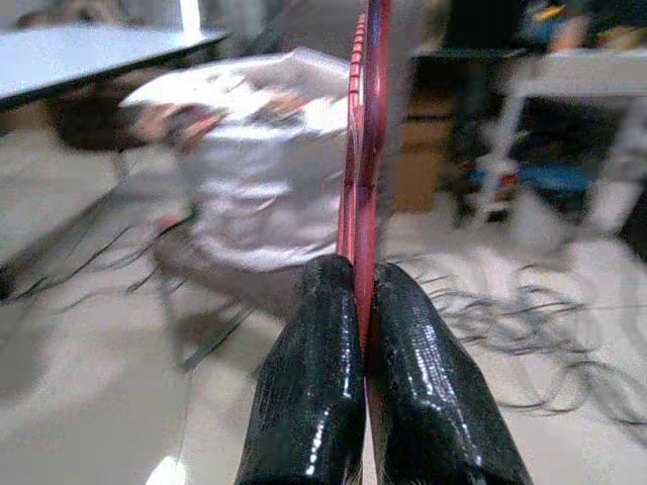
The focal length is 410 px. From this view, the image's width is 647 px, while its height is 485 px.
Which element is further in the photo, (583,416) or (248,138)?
(583,416)

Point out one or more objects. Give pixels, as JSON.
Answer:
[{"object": "red hanger", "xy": [365, 152]}]

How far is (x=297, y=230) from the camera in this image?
726 millimetres

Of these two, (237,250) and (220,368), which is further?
(220,368)

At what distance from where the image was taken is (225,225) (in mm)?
718

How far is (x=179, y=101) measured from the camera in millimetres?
638

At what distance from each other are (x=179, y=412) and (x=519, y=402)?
0.785 m

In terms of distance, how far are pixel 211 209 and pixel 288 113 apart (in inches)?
8.86

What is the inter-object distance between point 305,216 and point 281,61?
0.344 meters

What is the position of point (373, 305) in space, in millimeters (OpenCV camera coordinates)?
(10, 13, 79)

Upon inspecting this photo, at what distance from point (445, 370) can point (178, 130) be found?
2.082 feet

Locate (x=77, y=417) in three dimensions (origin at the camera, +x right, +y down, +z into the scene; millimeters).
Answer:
(-547, 404, 923)

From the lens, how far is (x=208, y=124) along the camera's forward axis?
62.1cm

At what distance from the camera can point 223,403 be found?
0.947 metres

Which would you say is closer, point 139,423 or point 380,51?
point 380,51

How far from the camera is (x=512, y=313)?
1.196 m

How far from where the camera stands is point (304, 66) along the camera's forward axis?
821 millimetres

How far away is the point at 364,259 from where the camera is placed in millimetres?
83
